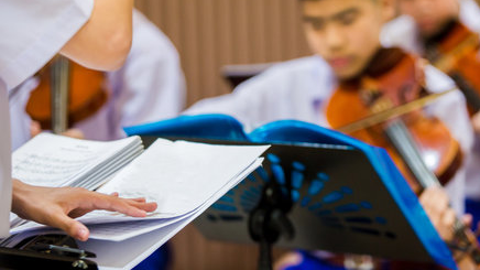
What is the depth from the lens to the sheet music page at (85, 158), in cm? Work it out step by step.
Edges: (12, 154), (134, 158)
True size across the view ≈ 13.3 cm
Apparent size = √((134 - 12)² + (158 - 154)²) = 122 px
Focal length ≈ 1830 px
Distance from the camera = focal length · true size / apparent size = 1830 · 13.3 / 122 = 199.5 cm
